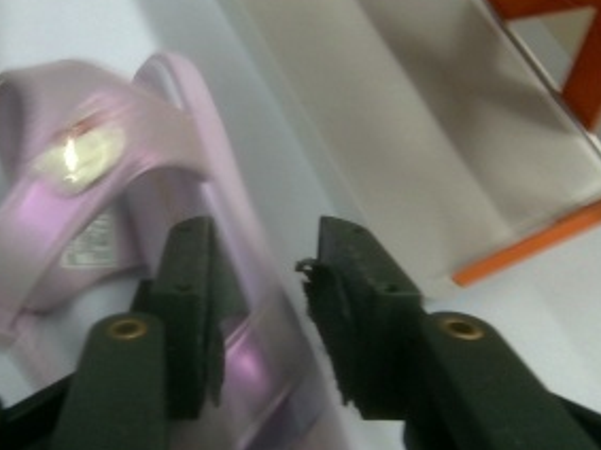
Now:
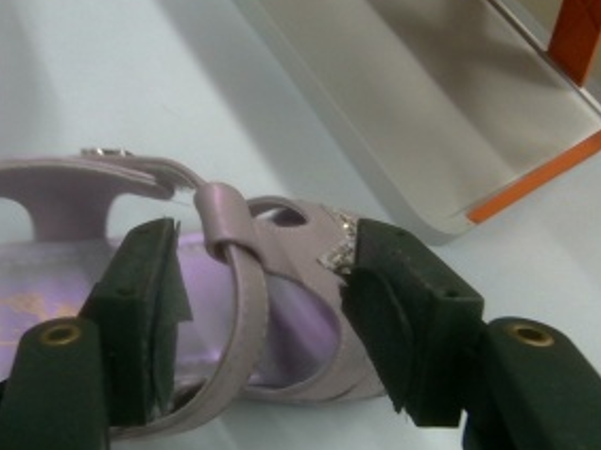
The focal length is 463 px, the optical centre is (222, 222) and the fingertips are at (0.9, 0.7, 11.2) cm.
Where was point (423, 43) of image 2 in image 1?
[427, 73]
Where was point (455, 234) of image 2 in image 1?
[436, 298]
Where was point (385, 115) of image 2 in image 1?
[375, 153]
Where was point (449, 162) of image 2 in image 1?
[439, 212]
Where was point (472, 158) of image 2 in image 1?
[465, 208]
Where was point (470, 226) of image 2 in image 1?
[454, 290]
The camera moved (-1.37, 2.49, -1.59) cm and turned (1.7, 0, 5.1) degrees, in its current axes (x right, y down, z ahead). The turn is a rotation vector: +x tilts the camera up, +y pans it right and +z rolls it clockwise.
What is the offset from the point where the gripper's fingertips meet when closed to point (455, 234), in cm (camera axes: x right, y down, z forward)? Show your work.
Same point in image 1: (436, 298)
Lens distortion: small
Without the rotation = (436, 298) rotated by (-1.7, 0, -5.1) degrees = (444, 293)
Shift in y = 293 − 234 = 59 px
Pixels from centre = 293 − 222 = 71 px
Depth = (focal length × move down − pixels from centre × move ahead) ÷ shift = (463 × 2.49 − 71 × (-1.59)) ÷ 59 = (1152.87 − (-112.89)) ÷ 59 = 1265.76 ÷ 59 = 21.5 cm
Right of the camera = (x − centre x) × depth ÷ focal length = (455 − 222) × 21.5 ÷ 463 = 10.8 cm
Down from the camera = (y − centre y) × depth ÷ focal length = (234 − 222) × 21.5 ÷ 463 = 0.6 cm
From the fingertips = (right, down, depth) − fingertips = (10.8, 0.6, 21.5) − (0.9, 0.7, 11.2) = (9.9, -0.1, 10.3) cm
Between the fingers? no
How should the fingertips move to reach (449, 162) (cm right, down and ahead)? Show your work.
Same point in image 1: (439, 212)
Lens distortion: small
Without the rotation = (439, 212) rotated by (-1.7, 0, -5.1) degrees = (438, 206)
Shift in y = 206 − 162 = 44 px
Pixels from centre = 206 − 222 = -16 px
Depth = (focal length × move down − pixels from centre × move ahead) ÷ shift = (463 × 2.49 − (-16) × (-1.59)) ÷ 44 = (1152.87 − 25.44) ÷ 44 = 1127.43 ÷ 44 = 25.6 cm
Right of the camera = (x − centre x) × depth ÷ focal length = (449 − 222) × 25.6 ÷ 463 = 12.6 cm
Down from the camera = (y − centre y) × depth ÷ focal length = (162 − 222) × 25.6 ÷ 463 = -3.3 cm
From the fingertips = (right, down, depth) − fingertips = (12.6, -3.3, 25.6) − (0.9, 0.7, 11.2) = (11.7, -4.0, 14.4) cm
Between the fingers? no
